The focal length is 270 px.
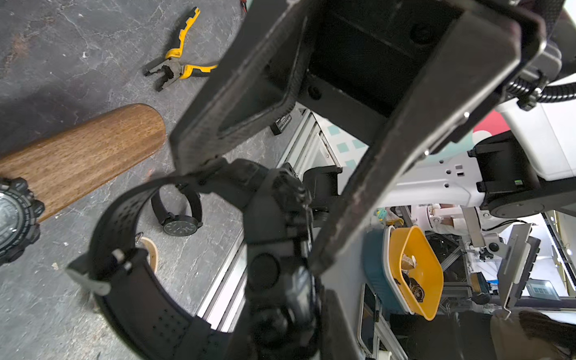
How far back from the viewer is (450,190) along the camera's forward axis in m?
0.391

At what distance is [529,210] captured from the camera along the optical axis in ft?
1.141

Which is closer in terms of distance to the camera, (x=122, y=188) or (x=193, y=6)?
(x=122, y=188)

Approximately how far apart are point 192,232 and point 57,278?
132 mm

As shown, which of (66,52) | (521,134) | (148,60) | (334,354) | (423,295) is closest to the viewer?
(334,354)

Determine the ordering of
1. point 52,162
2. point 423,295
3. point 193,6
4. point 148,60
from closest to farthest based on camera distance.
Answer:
point 52,162 < point 148,60 < point 193,6 < point 423,295

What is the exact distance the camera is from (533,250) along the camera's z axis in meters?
0.554

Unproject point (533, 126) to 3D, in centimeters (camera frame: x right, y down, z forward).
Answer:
(22.9, -4.7, 24.9)

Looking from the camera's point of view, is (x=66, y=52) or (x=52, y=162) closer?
(x=52, y=162)

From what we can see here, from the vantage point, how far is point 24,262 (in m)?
0.243

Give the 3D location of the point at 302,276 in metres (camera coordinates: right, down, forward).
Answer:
(0.004, 0.025, 0.078)

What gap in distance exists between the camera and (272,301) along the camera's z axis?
76 millimetres

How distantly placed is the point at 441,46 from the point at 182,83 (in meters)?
0.404

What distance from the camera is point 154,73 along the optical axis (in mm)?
368

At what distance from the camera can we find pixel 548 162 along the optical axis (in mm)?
283

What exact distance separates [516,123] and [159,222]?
0.391 metres

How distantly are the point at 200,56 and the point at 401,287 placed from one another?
2.320 ft

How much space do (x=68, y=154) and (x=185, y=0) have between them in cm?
35.5

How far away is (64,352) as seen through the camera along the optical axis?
0.258 metres

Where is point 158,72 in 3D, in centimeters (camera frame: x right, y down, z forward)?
(-18.2, -14.4, 37.5)

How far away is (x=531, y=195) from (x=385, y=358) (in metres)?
0.596

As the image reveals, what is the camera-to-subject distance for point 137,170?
33.3 centimetres
